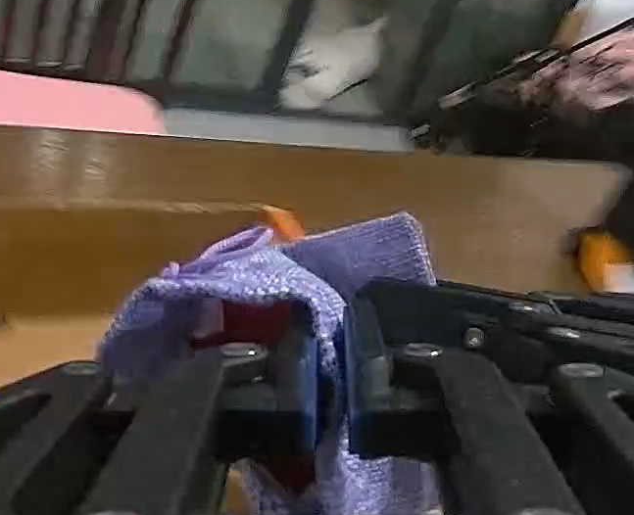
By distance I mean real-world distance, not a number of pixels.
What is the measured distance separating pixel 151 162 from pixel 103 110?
0.556m

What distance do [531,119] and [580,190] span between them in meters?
1.405

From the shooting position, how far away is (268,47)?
2159 millimetres

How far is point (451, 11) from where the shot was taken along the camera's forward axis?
7.657ft

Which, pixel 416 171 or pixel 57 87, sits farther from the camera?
pixel 57 87

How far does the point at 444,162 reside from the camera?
0.667 meters

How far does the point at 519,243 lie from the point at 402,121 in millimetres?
2031

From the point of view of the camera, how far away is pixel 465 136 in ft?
7.554

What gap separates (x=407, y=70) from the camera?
248.3 centimetres

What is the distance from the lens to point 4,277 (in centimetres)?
32.0

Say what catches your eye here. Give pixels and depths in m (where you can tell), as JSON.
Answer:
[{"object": "lilac drawstring pouch", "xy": [282, 283]}, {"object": "wooden bench", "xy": [102, 159], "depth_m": 0.478}]

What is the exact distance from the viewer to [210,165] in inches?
20.55

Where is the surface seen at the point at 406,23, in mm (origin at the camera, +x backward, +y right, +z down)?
(-2418, 306, -798)

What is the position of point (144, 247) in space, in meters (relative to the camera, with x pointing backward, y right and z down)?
(-0.357, -0.085, -0.004)

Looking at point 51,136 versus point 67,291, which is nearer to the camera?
point 67,291

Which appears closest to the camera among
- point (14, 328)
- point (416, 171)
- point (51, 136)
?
point (14, 328)

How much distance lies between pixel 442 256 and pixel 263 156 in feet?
0.509

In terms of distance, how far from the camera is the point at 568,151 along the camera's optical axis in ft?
6.337
